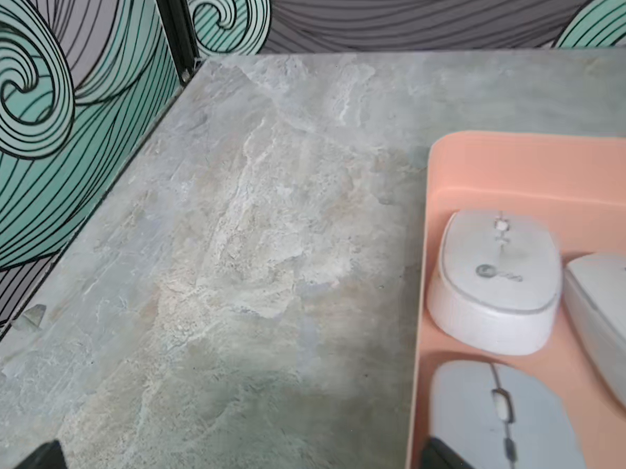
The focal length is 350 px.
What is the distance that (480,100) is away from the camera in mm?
363

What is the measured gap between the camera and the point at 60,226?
326 millimetres

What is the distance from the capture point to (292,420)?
189mm

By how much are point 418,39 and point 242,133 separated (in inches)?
9.89

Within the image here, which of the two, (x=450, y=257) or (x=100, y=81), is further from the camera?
(x=100, y=81)

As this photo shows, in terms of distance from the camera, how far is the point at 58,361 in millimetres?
207

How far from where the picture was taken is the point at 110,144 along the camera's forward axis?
0.385 metres

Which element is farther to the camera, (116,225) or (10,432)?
(116,225)

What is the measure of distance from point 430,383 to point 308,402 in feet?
0.213

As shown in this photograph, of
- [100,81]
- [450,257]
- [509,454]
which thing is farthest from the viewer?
[100,81]

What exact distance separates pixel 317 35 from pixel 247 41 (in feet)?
0.316

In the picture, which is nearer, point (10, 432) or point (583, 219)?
point (10, 432)

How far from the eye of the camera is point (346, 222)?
0.902ft

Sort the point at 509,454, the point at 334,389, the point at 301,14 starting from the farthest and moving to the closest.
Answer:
the point at 301,14
the point at 334,389
the point at 509,454

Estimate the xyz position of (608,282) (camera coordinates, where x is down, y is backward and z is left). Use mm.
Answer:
(24, -212, -144)

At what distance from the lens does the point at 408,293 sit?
0.235 meters

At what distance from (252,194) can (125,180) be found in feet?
0.445

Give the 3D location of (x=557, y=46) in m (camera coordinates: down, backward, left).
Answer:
(-0.188, -0.453, -0.254)

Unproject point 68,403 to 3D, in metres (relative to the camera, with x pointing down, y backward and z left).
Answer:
(0.099, -0.190, 0.152)

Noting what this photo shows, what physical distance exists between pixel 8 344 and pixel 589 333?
0.353 metres

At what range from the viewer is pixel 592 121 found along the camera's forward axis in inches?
13.20

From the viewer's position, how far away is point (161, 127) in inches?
14.99

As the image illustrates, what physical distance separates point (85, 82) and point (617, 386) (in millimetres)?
461
